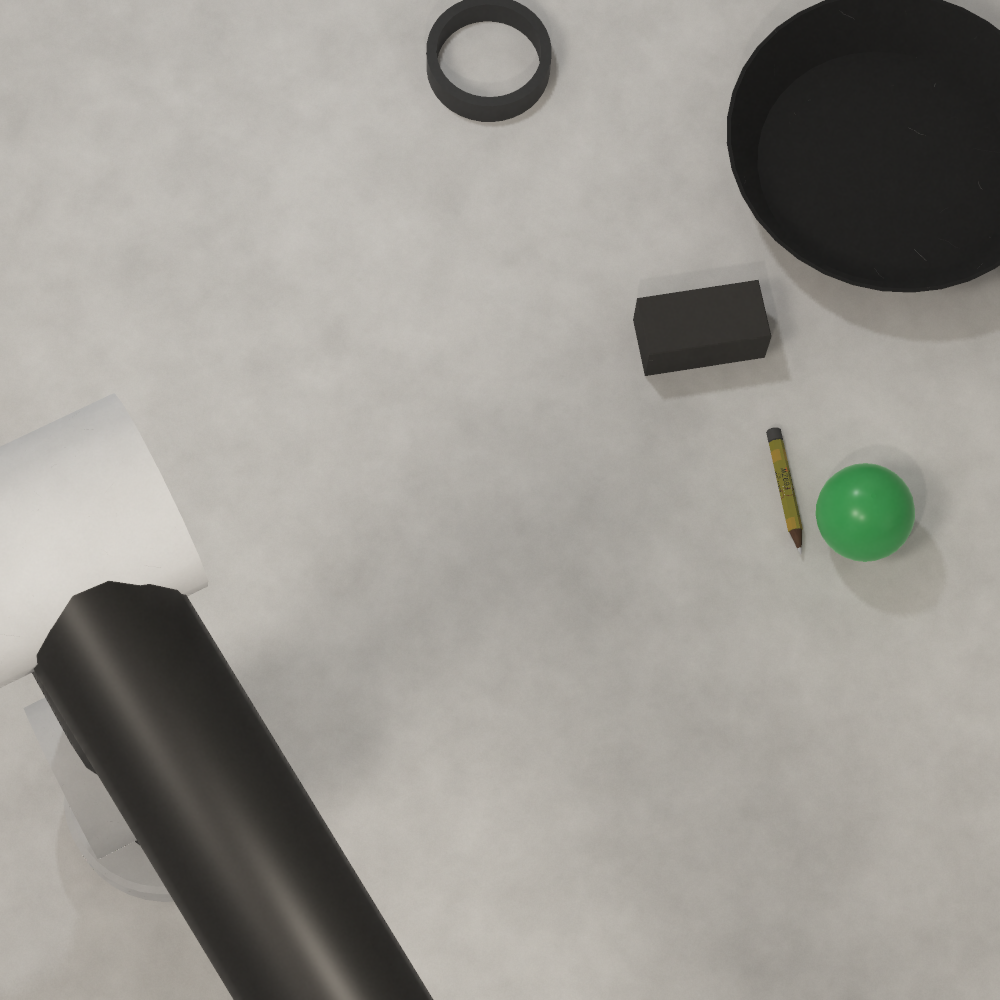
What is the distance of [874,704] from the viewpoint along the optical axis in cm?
169.9

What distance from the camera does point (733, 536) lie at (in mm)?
1737

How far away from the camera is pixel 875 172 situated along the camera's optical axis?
1829mm

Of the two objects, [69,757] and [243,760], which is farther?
[69,757]

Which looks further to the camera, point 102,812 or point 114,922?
point 114,922

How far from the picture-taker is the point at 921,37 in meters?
1.851

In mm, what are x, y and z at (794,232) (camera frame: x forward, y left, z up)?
(1811, -211, 192)

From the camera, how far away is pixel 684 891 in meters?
1.654

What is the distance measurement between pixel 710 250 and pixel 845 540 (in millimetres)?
252

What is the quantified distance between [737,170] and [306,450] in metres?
0.363

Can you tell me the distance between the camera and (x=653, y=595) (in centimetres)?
172.1

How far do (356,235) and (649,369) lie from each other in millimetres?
233

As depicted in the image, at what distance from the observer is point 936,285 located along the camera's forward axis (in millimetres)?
1757

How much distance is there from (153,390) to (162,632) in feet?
2.069

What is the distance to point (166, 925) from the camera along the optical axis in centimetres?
163.8

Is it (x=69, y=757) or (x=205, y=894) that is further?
(x=69, y=757)

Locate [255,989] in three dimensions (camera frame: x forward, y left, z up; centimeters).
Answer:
(114.2, 11.1, -22.1)

